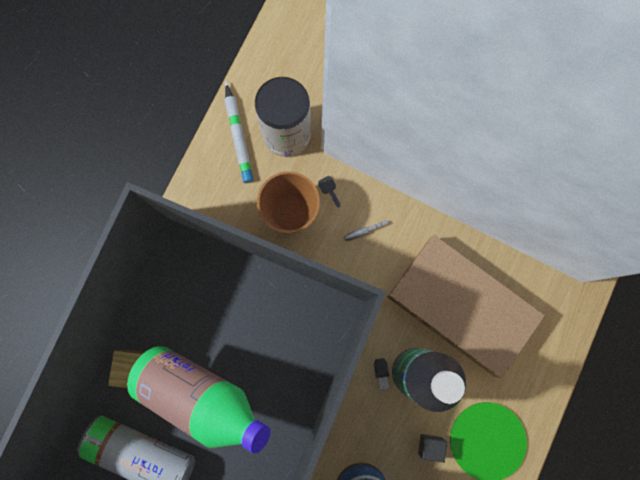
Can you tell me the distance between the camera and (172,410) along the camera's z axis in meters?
0.62

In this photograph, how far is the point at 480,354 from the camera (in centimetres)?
73.7

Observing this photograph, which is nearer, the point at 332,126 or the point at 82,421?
the point at 332,126

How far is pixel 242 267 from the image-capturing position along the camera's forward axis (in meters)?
0.79

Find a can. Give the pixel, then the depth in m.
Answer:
(132, 453), 0.699 m

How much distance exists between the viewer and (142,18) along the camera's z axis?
1.69 meters

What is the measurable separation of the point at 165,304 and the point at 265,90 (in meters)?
0.31

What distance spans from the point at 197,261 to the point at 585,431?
1.23 metres

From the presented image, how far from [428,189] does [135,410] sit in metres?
0.47

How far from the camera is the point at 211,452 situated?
2.460ft

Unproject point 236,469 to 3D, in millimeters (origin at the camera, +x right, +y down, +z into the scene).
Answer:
(-106, 292, 747)

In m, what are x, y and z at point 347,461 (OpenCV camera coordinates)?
(0.035, 0.283, 0.752)

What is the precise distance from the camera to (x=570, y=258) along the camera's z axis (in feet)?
2.36

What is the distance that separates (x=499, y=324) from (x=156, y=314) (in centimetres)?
44.3

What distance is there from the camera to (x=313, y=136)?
0.81m

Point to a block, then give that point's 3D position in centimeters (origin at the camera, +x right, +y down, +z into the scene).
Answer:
[432,448], at (13.8, 25.7, 72.4)

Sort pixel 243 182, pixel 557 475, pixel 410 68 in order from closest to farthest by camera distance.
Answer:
pixel 410 68 → pixel 243 182 → pixel 557 475

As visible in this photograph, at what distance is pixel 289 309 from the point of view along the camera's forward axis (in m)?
0.78

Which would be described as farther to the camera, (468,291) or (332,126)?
(468,291)
